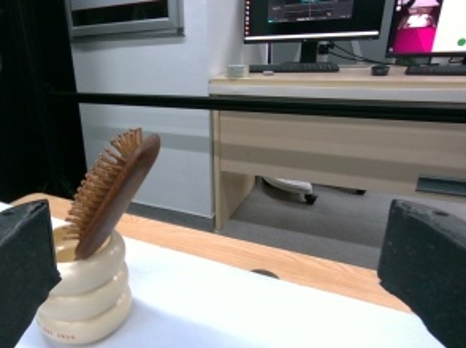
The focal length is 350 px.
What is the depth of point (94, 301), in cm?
33.1
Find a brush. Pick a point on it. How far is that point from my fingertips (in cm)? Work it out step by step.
Where the fingertips would meet: at (211, 210), depth: about 11.2 cm
Brush: at (111, 182), depth: about 28.0 cm
Forward = object depth - fingertip depth = 28.0 - 11.2 = 16.8 cm
Right of the fingertips: about -6.8 cm
Down from the fingertips: about -1.2 cm
Total distance = sqrt(forward^2 + right^2 + down^2) = sqrt(16.8^2 + (-6.8)^2 + (-1.2)^2) = 18.2 cm
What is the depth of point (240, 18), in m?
1.640
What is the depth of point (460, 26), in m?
1.273
